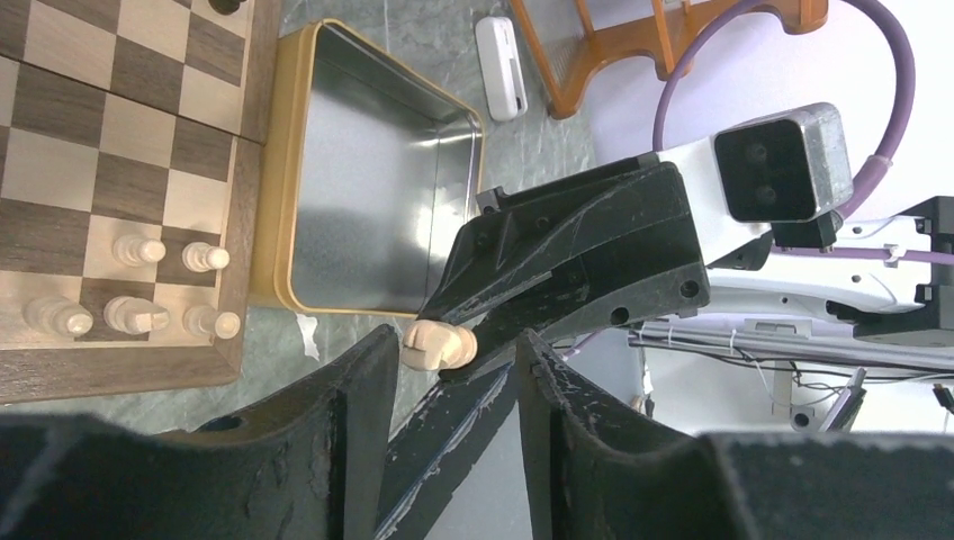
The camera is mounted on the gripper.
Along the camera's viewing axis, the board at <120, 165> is 23.2 cm out.
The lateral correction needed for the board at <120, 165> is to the left.
